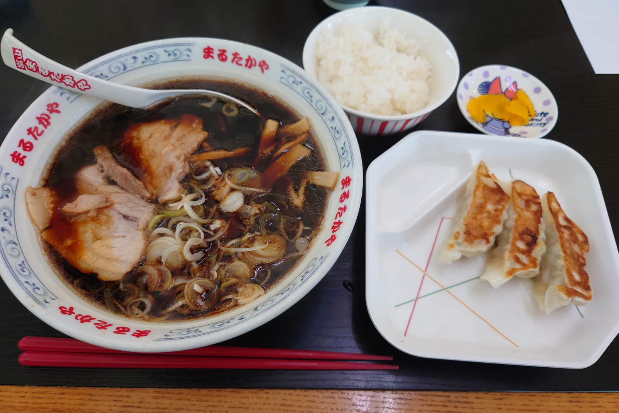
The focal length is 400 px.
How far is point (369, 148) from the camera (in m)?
0.315
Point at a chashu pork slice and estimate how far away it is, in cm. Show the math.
Position in the image: (94, 224)
Endpoints: (26, 196), (145, 246)
Apparent size = sqrt((145 - 26)^2 + (246 - 196)^2) = 129 px
Actual size ≈ 7.6 cm
Distance = focal length * actual size / apparent size = 400 * 7.6 / 129 = 23.6 cm
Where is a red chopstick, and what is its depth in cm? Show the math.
Position in the image: (179, 360)
Endpoints: (21, 357), (396, 366)
Apparent size = sqrt((396 - 21)^2 + (366 - 357)^2) = 375 px
Actual size ≈ 21.3 cm
Distance = focal length * actual size / apparent size = 400 * 21.3 / 375 = 22.7 cm
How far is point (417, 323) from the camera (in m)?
0.261
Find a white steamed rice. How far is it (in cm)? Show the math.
Position in the image: (373, 69)
Endpoints: (315, 46), (428, 93)
Apparent size = sqrt((428 - 315)^2 + (93 - 46)^2) = 122 px
Actual size ≈ 9.8 cm
Distance = focal length * actual size / apparent size = 400 * 9.8 / 122 = 32.1 cm
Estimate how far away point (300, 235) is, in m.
0.237
